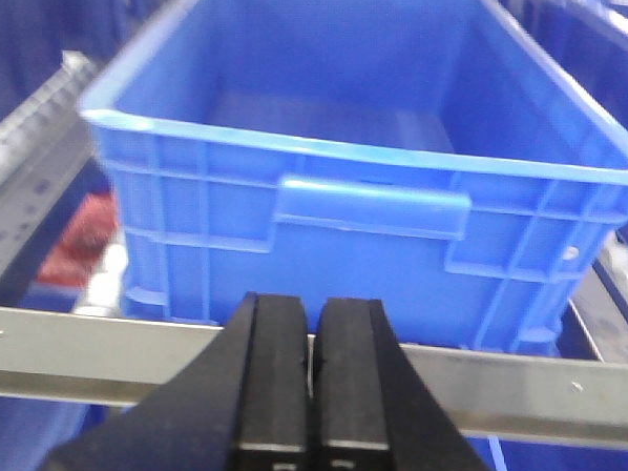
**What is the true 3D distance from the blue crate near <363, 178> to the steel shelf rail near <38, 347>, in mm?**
I'd say 255 mm.

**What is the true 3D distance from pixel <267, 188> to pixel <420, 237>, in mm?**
I'd say 93 mm.

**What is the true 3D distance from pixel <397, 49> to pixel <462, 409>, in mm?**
I'd say 421 mm.

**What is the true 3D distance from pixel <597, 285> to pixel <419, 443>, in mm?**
I'd say 408 mm.

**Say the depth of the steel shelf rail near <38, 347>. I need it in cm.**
36.0 cm from the camera.

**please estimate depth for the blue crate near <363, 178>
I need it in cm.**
The blue crate near <363, 178> sits about 29.2 cm away.

